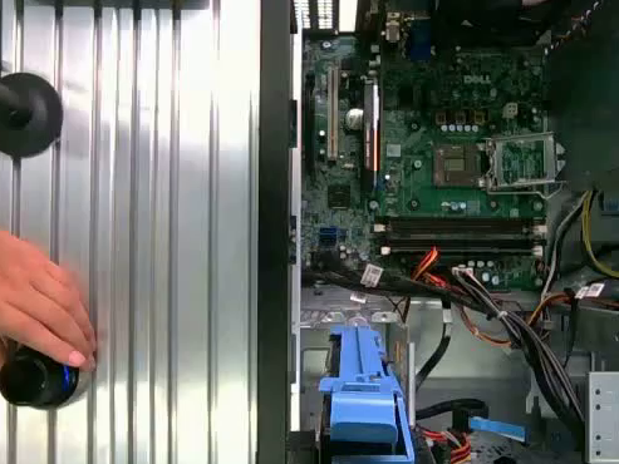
How far from pixel (x=470, y=279) is pixel (x=589, y=351)?
1: 10.8cm
2: 17.1cm
3: 27.1cm
4: 6.9cm
1
depth of pixel (x=53, y=55)
1: 8.8cm
2: 51.6cm
3: 28.6cm
4: 15.8cm
2
What distance separates pixel (x=489, y=34) from the camera?
1: 42.3cm
2: 92.7cm
1
I'd like to know the distance between pixel (x=299, y=119) and pixel (x=489, y=34).
1: 35.5cm
2: 113.3cm
3: 19.8cm
4: 63.4cm
3
